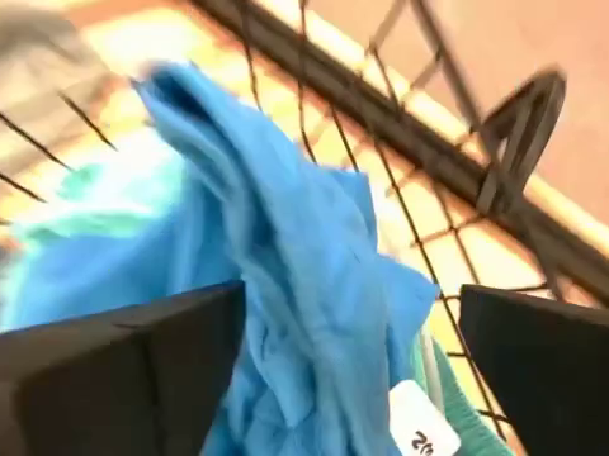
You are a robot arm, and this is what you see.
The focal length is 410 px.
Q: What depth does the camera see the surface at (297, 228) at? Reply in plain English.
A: Approximately 11.3 cm.
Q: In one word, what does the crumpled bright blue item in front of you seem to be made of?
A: Plastic
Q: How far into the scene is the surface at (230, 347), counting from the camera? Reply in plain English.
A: Close to 9.4 cm.
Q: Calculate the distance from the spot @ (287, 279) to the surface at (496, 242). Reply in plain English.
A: ~17.5 cm
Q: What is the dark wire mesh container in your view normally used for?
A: Holding or storing things
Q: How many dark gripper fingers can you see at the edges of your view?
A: I can see two dark gripper fingers.
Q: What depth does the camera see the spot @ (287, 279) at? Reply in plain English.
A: Maybe 12.1 cm.
